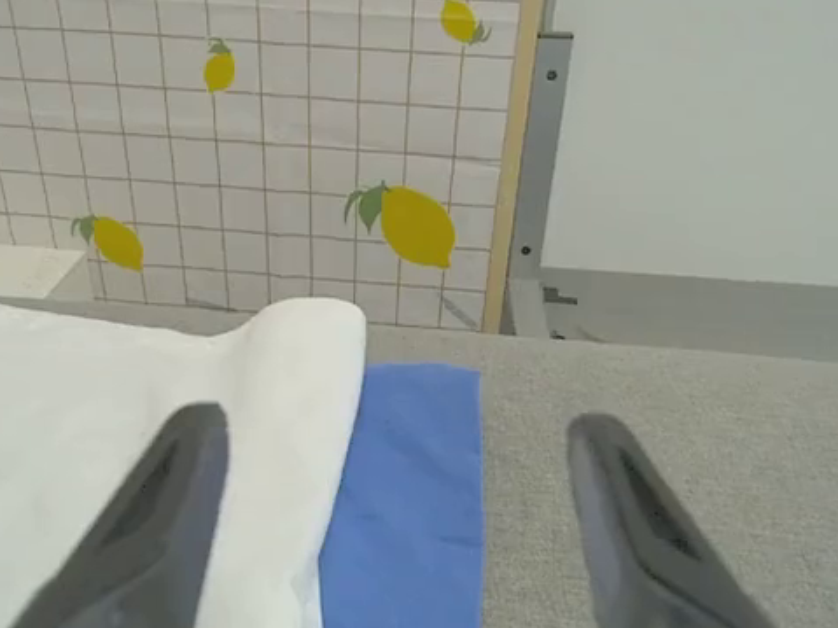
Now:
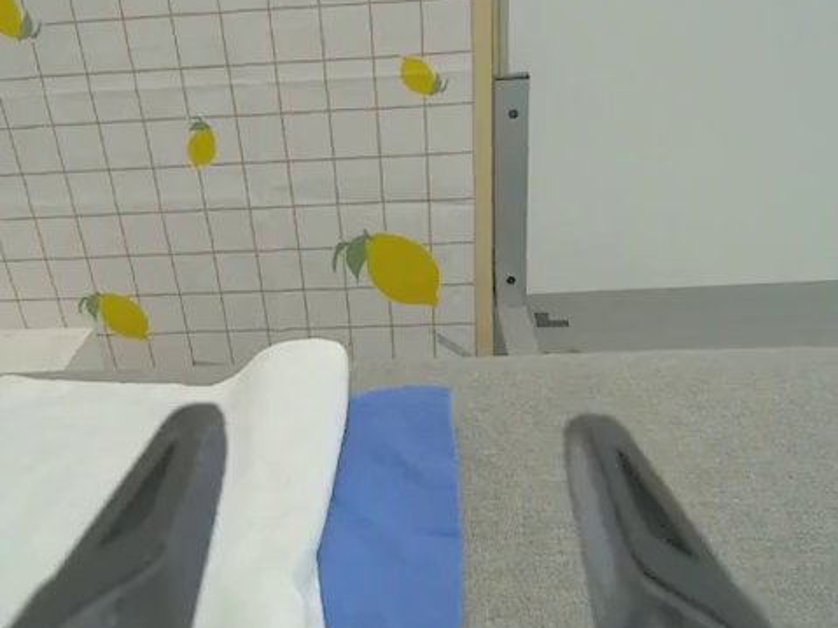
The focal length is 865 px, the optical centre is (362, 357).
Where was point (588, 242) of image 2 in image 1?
[609, 218]
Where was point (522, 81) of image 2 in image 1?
[565, 41]
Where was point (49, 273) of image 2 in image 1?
[44, 189]
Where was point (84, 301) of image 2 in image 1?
[78, 223]
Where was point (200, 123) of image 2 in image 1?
[220, 45]
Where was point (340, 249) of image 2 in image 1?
[354, 197]
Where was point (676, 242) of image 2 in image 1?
[700, 230]
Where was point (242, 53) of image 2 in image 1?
out of view
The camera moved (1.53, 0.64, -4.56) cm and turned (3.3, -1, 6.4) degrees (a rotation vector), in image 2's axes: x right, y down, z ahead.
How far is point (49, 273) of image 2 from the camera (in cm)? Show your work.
Match in image 1: (44, 189)
Lens distortion: small
With the camera's turn undone = (44, 189) rotated by (-3.3, 1, -6.4) degrees = (50, 276)
Shift in y = 276 - 273 = 3 px, too small to triangulate
Depth by eye ≈ 101.2 cm
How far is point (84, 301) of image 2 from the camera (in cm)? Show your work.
Match in image 1: (78, 223)
Lens distortion: small
With the camera's turn undone = (78, 223) rotated by (-3.3, 1, -6.4) degrees = (86, 305)
Shift in y = 305 - 301 = 4 px, too small to triangulate
Depth by eye ≈ 102.6 cm
